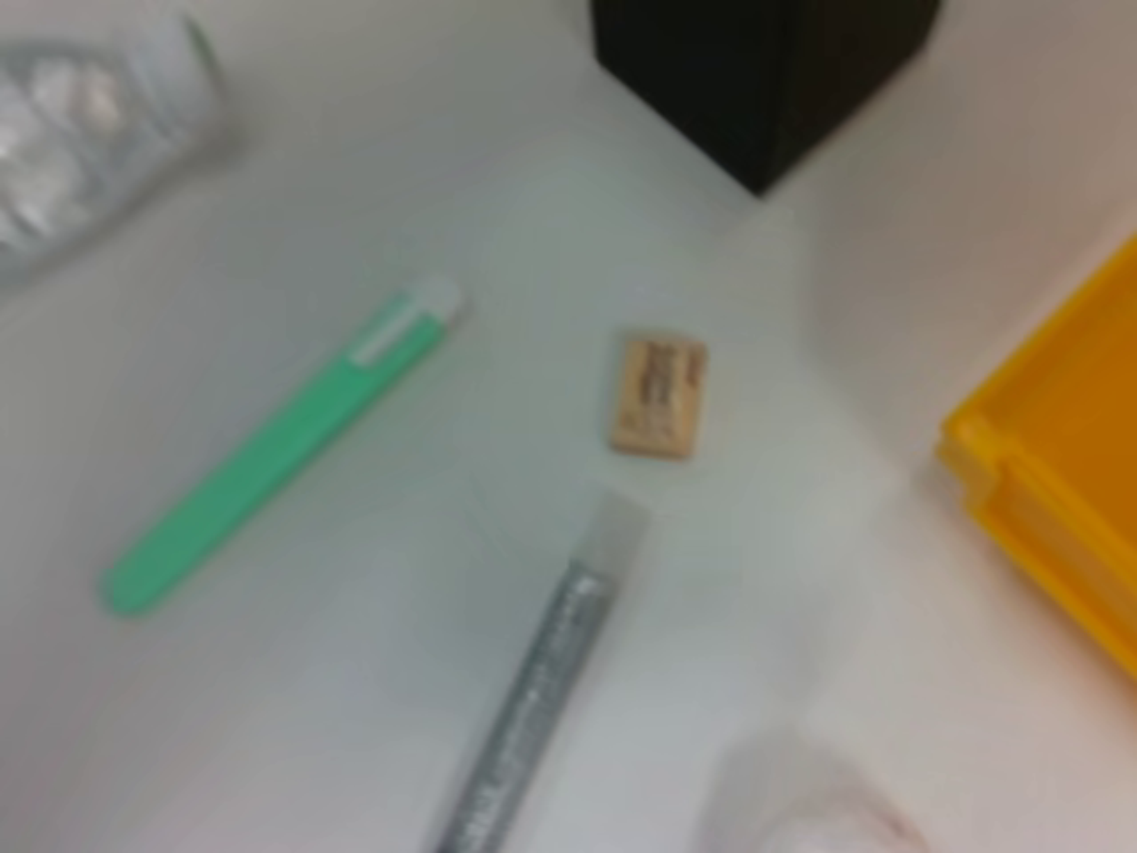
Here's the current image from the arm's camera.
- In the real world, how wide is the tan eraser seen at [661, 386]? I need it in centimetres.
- 2.3cm
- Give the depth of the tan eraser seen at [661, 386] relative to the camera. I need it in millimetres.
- Its depth is about 298mm.
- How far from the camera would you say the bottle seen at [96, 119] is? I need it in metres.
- The depth is 0.330m.
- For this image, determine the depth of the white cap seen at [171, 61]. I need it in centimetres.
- The camera is 32.1cm from the white cap seen at [171, 61].
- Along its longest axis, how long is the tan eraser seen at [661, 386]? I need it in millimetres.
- It comes to about 35mm.
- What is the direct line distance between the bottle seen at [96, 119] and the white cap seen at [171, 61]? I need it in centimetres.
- Around 3.2cm, point to point.
